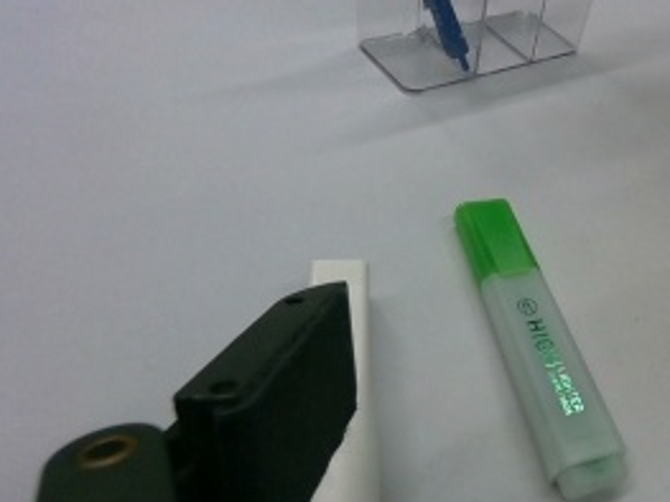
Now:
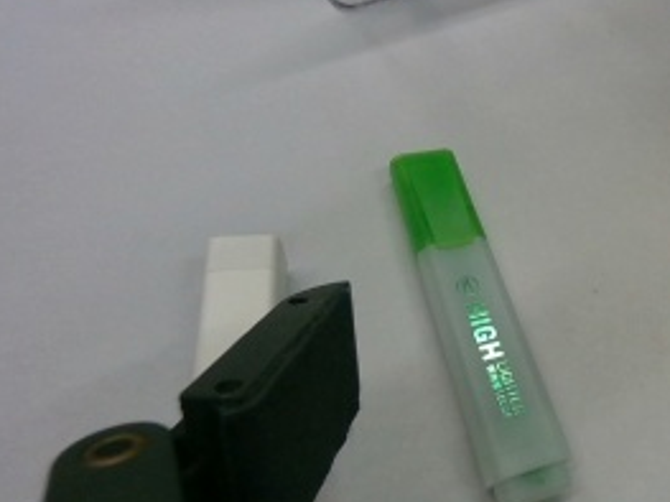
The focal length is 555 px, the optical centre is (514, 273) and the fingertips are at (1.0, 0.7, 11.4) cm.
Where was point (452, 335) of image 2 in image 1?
[515, 347]
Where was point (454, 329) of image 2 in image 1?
[517, 342]
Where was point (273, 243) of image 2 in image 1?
[364, 267]
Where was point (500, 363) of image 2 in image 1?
[559, 369]
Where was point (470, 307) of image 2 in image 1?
[531, 324]
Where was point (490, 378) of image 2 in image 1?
[551, 382]
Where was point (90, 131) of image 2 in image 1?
[205, 183]
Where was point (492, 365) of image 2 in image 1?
[553, 371]
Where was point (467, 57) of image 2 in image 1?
[514, 130]
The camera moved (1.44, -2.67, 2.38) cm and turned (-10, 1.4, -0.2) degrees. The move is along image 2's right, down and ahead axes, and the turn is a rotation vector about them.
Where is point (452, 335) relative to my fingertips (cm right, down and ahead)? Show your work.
Same point in image 1: (515, 347)
Lens distortion: small
With the camera's turn undone = (515, 347) rotated by (10, -1.4, 0.2) degrees = (501, 250)
Parallax in y = 250 − 335 = -85 px
Pixels from centre = 250 − 273 = -23 px
Depth = (focal length × move down − pixels from centre × move ahead) ÷ parallax = (555 × (-2.67) − (-23) × 2.38) ÷ (-85) = (-1481.85 − (-54.74)) ÷ (-85) = -1427.11 ÷ (-85) = 16.8 cm
Right of the camera = (x − centre x) × depth ÷ focal length = (452 − 514) × 16.8 ÷ 555 = -1.9 cm
Down from the camera = (y − centre y) × depth ÷ focal length = (335 − 273) × 16.8 ÷ 555 = 1.9 cm
Offset = (right, down, depth) − fingertips = (-1.9, 1.9, 16.8) − (1.0, 0.7, 11.4) = (-2.9, 1.2, 5.4) cm
Would closing now pinch that exact spot? no
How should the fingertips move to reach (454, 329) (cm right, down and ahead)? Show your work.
Same point in image 1: (517, 342)
Lens distortion: small
With the camera's turn undone = (517, 342) rotated by (10, -1.4, 0.2) degrees = (503, 245)
Parallax in y = 245 − 329 = -84 px
Pixels from centre = 245 − 273 = -28 px
Depth = (focal length × move down − pixels from centre × move ahead) ÷ parallax = (555 × (-2.67) − (-28) × 2.38) ÷ (-84) = (-1481.85 − (-66.64)) ÷ (-84) = -1415.21 ÷ (-84) = 16.8 cm
Right of the camera = (x − centre x) × depth ÷ focal length = (454 − 514) × 16.8 ÷ 555 = -1.8 cm
Down from the camera = (y − centre y) × depth ÷ focal length = (329 − 273) × 16.8 ÷ 555 = 1.7 cm
Offset = (right, down, depth) − fingertips = (-1.8, 1.7, 16.8) − (1.0, 0.7, 11.4) = (-2.8, 1.0, 5.4) cm
Would closing now pinch that exact spot? no
